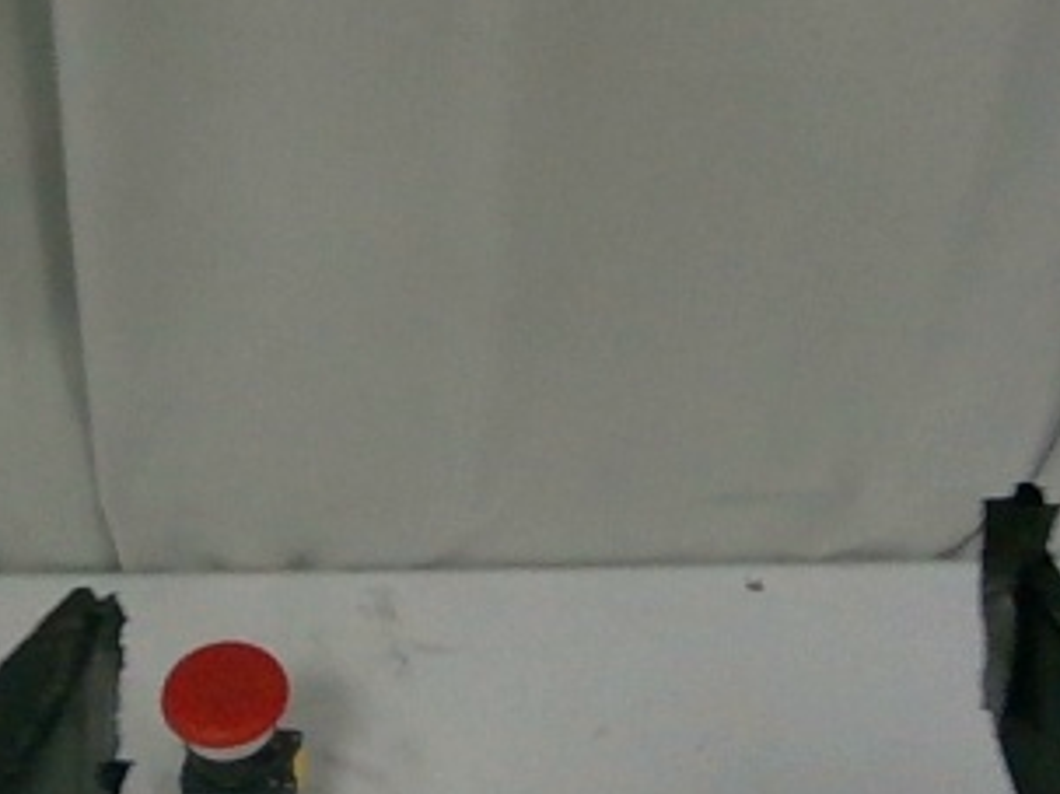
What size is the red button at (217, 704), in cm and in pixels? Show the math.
Real span ≈ 3.4 cm
Edges: (183, 739), (267, 655)
Apparent span = √((267 − 183)² + (739 − 655)²) = 119 px
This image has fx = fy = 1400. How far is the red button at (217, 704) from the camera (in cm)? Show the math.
Depth = focal length × real span ÷ apparent span = 1400 × 3.4 ÷ 119 = 40.0 cm
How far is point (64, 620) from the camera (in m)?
0.092
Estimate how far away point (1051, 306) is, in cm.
44.3
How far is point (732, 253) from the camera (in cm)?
42.3
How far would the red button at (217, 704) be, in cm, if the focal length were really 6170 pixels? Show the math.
Depth = focal length × real span ÷ apparent span = 6170 × 3.4 ÷ 119 = 176.3 cm
